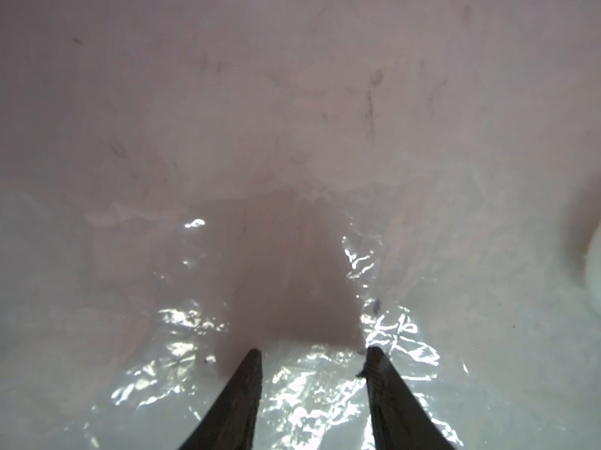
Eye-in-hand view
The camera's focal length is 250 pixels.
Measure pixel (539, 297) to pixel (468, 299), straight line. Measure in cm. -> Just about 3.6 centimetres.
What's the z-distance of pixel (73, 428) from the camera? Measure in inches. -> It's roughly 3.6 inches from the lens.
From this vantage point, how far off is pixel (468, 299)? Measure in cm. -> Roughly 10.5 centimetres.
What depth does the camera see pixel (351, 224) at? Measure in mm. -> It's about 95 millimetres away.
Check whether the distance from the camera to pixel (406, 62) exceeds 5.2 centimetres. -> Yes
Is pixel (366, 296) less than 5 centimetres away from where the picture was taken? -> No
